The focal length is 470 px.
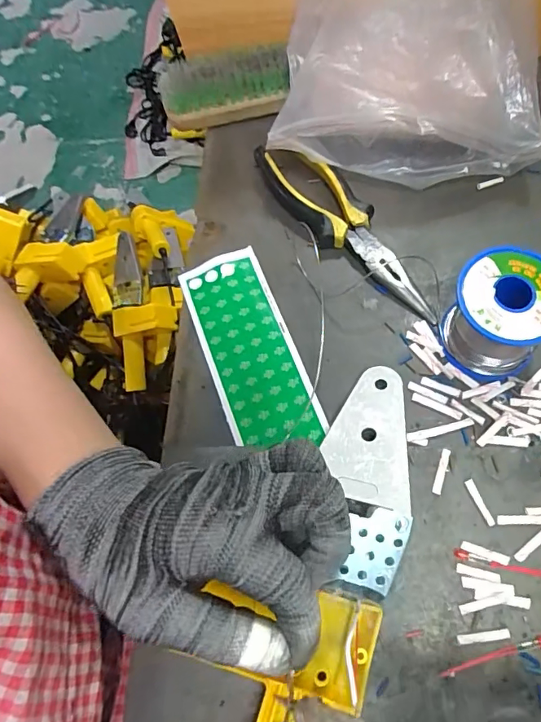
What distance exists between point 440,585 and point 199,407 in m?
0.190

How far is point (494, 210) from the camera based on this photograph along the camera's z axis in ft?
1.153

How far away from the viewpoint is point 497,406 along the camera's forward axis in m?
0.290

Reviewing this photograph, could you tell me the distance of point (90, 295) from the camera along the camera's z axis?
0.913m

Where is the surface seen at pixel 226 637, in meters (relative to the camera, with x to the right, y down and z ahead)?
(-0.015, 0.116, 0.199)

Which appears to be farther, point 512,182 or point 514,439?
point 512,182

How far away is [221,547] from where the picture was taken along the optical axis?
19.4 cm

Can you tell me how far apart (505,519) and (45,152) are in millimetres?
1774

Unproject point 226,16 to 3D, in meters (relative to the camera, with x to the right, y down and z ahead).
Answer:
(-0.028, -0.284, 0.402)

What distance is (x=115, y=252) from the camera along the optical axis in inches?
36.19

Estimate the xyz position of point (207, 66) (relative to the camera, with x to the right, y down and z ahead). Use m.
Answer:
(-0.045, -0.248, 0.411)

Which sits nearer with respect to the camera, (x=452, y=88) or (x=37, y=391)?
(x=37, y=391)

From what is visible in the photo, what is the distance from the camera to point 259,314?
0.347 meters

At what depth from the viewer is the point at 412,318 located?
1.072 ft

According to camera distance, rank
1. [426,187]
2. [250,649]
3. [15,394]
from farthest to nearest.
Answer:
[426,187] > [15,394] > [250,649]

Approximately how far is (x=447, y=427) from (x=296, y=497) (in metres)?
0.137

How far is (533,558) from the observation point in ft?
0.828

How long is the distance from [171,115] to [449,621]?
43.6 cm

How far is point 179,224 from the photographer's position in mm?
979

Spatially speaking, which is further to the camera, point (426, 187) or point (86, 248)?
point (86, 248)

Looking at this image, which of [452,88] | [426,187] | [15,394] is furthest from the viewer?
[426,187]

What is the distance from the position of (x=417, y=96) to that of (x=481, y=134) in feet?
0.192

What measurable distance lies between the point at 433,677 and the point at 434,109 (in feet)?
1.222
